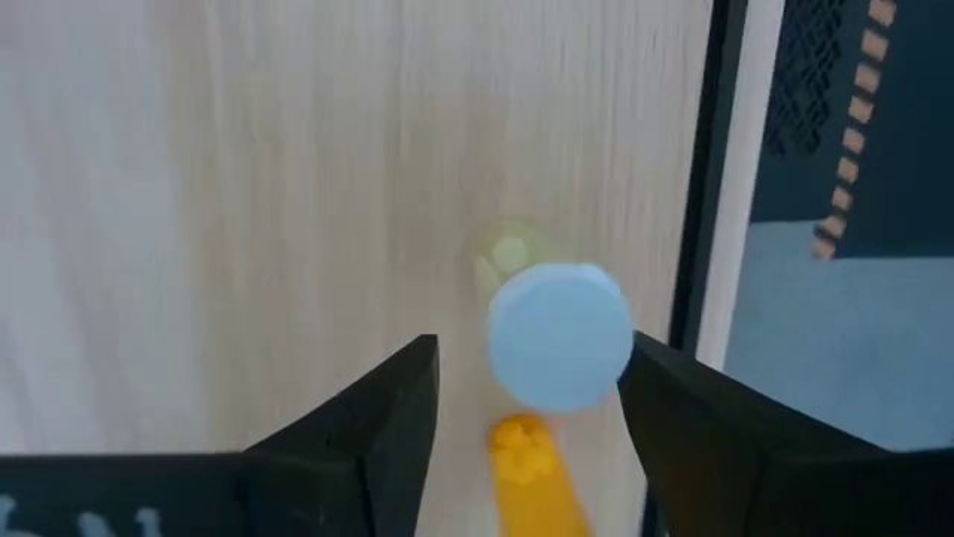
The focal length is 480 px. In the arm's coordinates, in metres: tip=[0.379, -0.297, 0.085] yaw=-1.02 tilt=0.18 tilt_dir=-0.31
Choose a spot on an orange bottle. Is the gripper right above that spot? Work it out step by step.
Orange bottle: at (531, 476)
Where the gripper would land: (528, 352)
Gap right in the picture ≈ 0.007 m
Gap up in the picture ≈ -0.049 m
Picture right, in the arm's axes = (cos(yaw), sin(yaw)) = (cos(-1.02), sin(-1.02)) = (0.523, -0.852)
Picture up, in the arm's axes = (-sin(yaw), cos(yaw)) = (0.852, 0.523)
Move = gap right · picture right + gap up · picture up = 0.007 · (0.523, -0.852) + (-0.049) · (0.852, 0.523) = (-0.038, -0.032) m
Target = tip + move = (0.379, -0.297) + (-0.038, -0.032) = (0.341, -0.329) m
Distance to move = √((-0.038)² + (-0.032)²) = 0.050 m
Lined up (within 0.02 m)? 0.050 ≥ 0.02, so no
